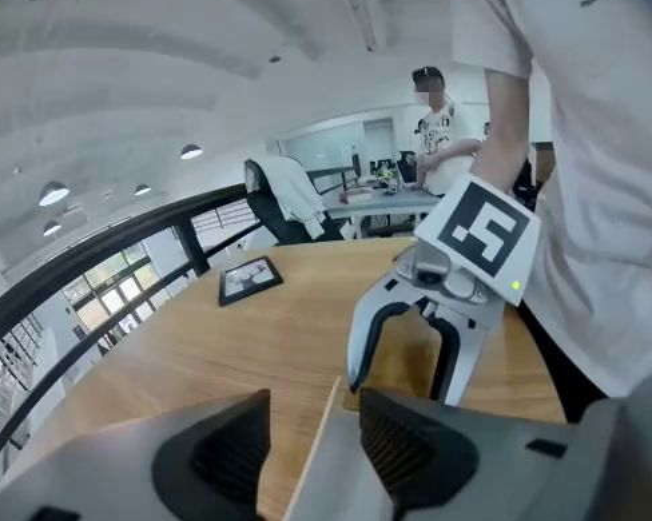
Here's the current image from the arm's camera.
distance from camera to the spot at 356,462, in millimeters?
129 millimeters

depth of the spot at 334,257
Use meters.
0.538 meters

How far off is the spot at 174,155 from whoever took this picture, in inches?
186.0 inches

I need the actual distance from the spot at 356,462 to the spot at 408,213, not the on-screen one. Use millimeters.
1077 millimeters

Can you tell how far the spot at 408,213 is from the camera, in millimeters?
1028 millimeters

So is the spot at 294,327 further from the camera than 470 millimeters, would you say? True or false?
false

